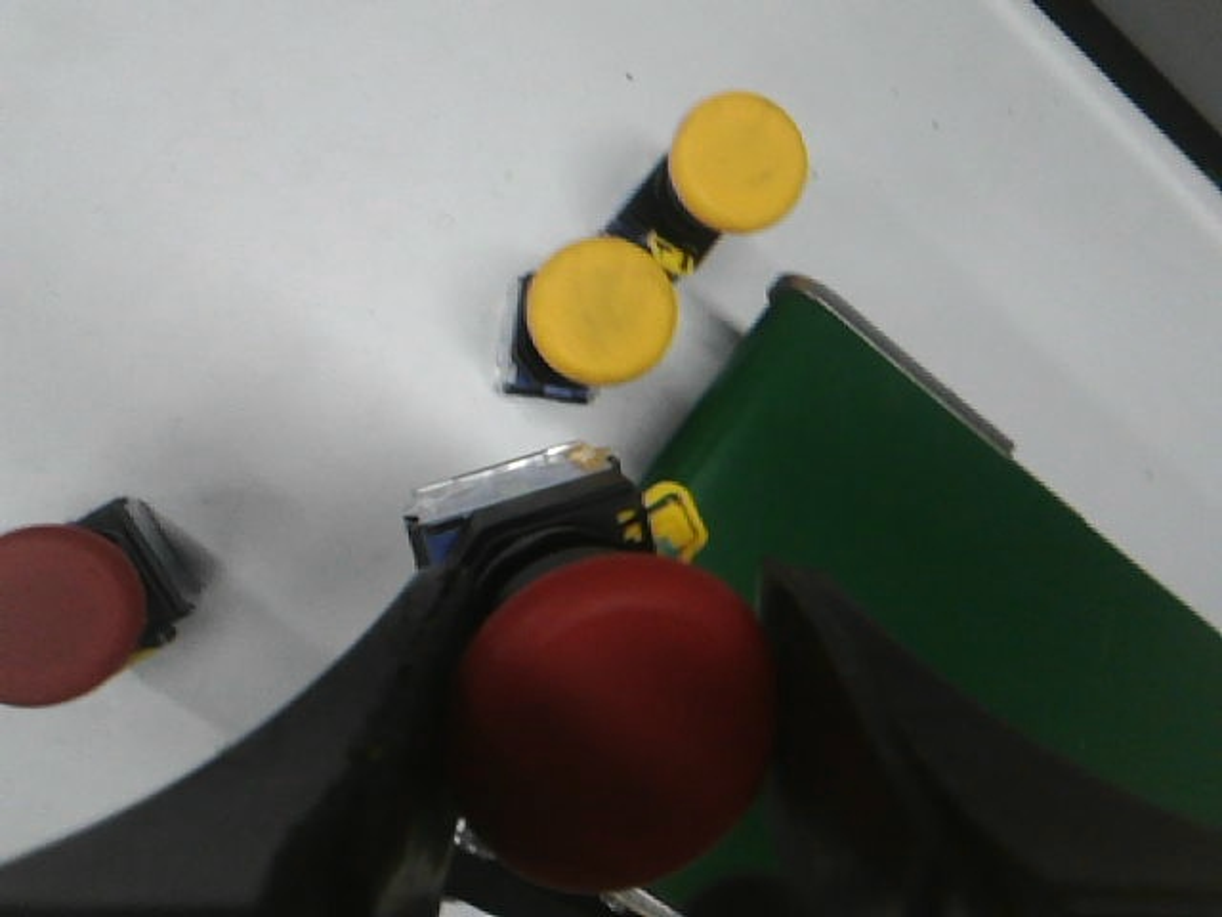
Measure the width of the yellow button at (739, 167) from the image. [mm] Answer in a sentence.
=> The breadth of the yellow button at (739, 167) is about 36 mm.
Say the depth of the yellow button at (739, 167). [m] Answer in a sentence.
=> Seen from the camera, the yellow button at (739, 167) lies at a depth of 0.245 m.
